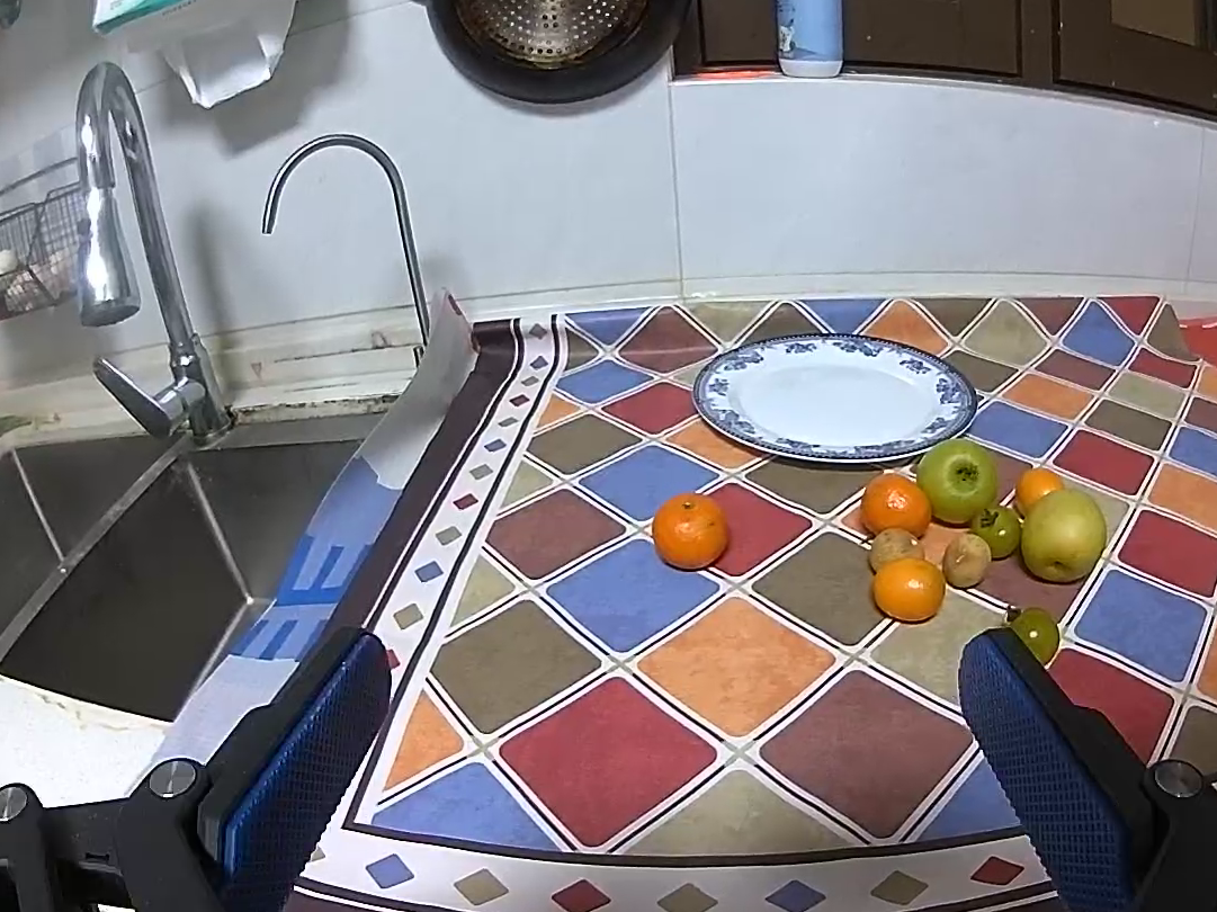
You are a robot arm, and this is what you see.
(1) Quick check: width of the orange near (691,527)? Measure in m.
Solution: 0.040
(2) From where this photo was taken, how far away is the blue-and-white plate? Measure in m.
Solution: 0.539
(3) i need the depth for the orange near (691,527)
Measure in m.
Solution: 0.363
